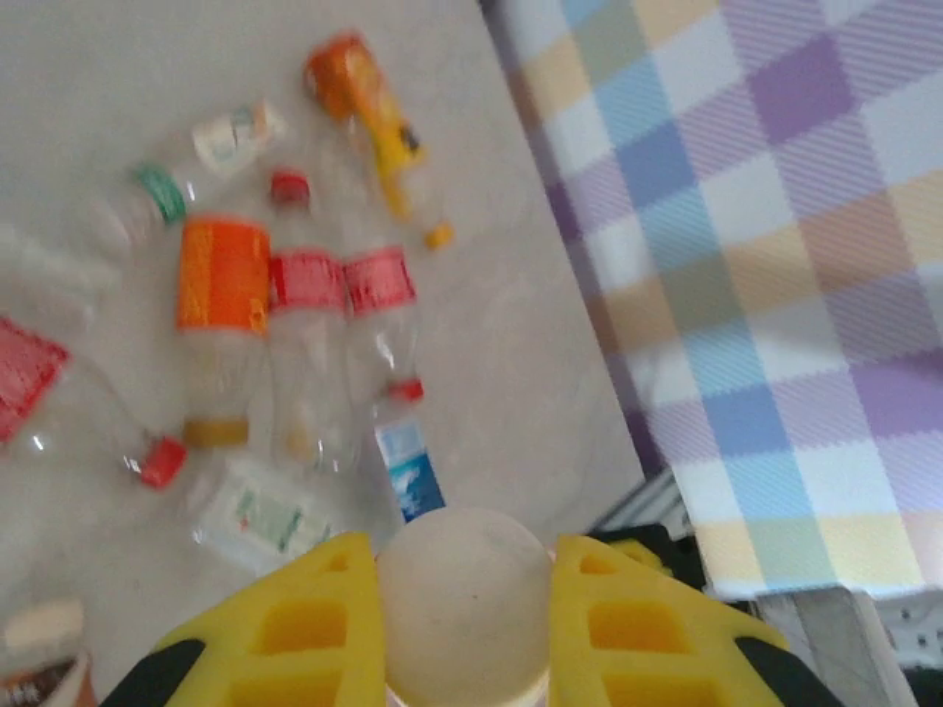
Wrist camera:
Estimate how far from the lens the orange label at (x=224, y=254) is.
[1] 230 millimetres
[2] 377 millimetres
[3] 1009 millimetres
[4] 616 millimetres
[2] 377 millimetres
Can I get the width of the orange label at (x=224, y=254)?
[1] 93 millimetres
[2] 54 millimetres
[2] 54 millimetres
